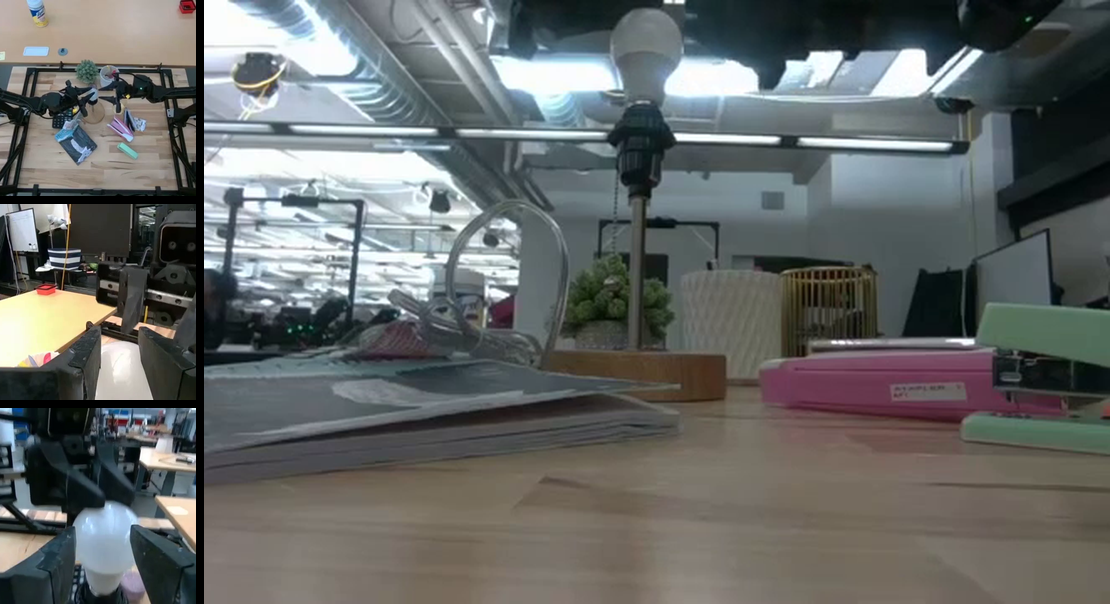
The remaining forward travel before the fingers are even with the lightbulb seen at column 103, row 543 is 0.01 m.
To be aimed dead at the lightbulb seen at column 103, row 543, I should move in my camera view down.
